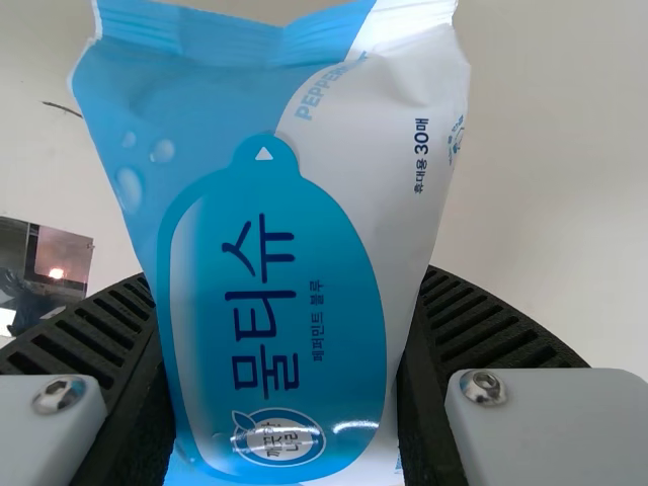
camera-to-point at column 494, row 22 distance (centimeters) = 18.2
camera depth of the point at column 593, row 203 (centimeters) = 19.9
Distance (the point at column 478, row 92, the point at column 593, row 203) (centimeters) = 8.2
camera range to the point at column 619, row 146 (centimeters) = 19.5
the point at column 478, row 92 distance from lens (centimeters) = 18.7
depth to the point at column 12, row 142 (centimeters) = 18.1
